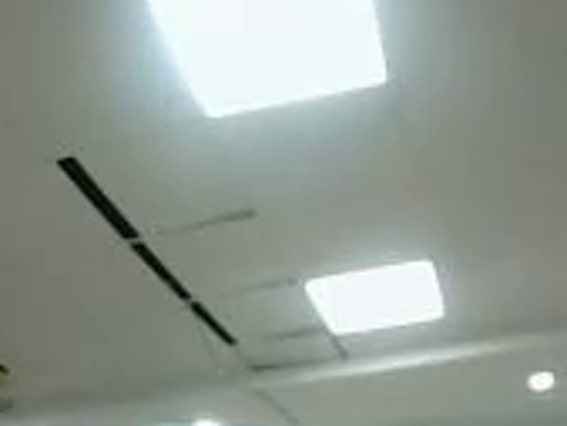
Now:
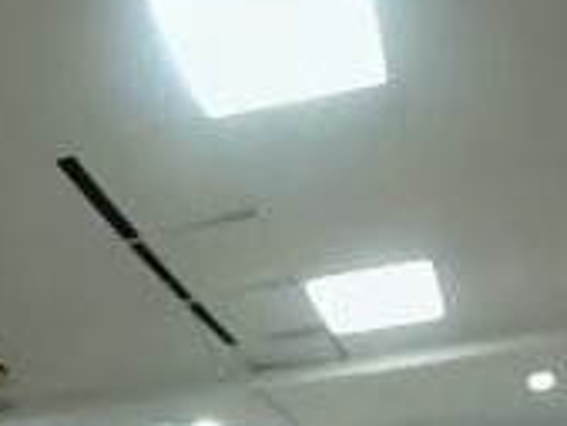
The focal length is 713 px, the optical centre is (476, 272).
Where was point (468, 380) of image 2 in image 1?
[468, 380]
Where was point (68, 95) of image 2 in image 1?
[68, 96]
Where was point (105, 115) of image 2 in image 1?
[105, 116]
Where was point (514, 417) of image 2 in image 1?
[514, 417]
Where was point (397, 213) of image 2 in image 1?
[397, 213]
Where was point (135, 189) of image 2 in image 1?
[135, 189]
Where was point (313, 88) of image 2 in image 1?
[313, 89]
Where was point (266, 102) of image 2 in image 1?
[266, 102]
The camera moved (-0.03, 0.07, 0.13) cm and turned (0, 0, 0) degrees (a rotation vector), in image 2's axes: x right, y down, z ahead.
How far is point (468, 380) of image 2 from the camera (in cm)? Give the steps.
Same point in image 1: (468, 380)
Lens distortion: small
Without the rotation = (468, 380) rotated by (0, 0, 0) degrees = (468, 380)
Disparity in x = 468 - 468 = 0 px, too small to triangulate
Estimated depth ≈ 443.7 cm
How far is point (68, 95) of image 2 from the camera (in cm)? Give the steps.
Same point in image 1: (68, 96)
Lens distortion: too large to triangulate
Estimated depth ≈ 189.8 cm
